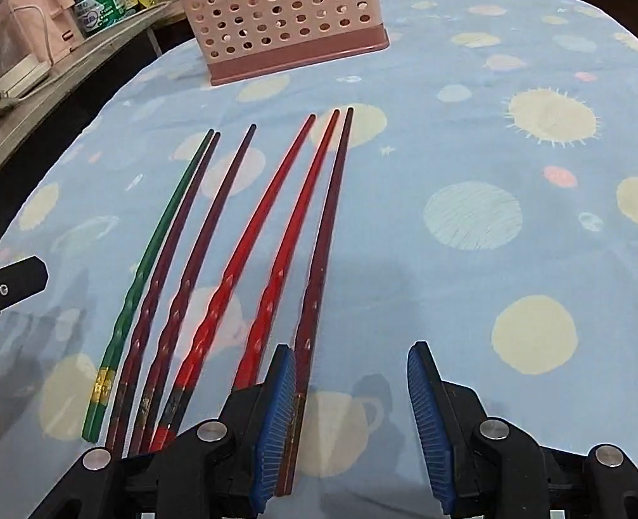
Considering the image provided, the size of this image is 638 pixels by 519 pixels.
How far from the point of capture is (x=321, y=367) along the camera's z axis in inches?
6.02

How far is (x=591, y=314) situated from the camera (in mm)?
131

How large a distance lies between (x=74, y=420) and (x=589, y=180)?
30.3cm

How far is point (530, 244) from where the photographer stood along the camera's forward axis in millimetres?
161

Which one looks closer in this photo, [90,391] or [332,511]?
[332,511]

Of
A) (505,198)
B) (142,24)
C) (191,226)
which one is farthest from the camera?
(142,24)

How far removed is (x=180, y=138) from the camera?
310 millimetres

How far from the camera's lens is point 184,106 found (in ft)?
1.171

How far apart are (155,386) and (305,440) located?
76mm

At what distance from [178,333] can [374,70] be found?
254mm

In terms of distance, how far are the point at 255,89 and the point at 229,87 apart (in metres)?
0.040

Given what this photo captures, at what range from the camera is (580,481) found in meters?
0.059

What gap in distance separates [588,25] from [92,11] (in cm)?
97.1

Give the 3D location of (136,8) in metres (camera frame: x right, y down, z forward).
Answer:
(-0.524, -0.691, 0.843)

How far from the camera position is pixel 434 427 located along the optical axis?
8.3 centimetres

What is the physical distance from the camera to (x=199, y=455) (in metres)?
0.070

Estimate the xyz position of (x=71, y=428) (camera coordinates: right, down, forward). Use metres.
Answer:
(-0.132, 0.087, 0.162)

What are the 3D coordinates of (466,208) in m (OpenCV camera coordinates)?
(0.073, -0.025, 0.184)

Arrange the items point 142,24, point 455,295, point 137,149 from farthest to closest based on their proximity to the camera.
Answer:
point 142,24 > point 137,149 > point 455,295

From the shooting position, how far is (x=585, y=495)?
0.056m

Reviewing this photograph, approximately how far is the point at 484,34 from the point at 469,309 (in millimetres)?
306

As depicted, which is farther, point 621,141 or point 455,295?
point 621,141

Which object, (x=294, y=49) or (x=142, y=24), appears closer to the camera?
(x=294, y=49)
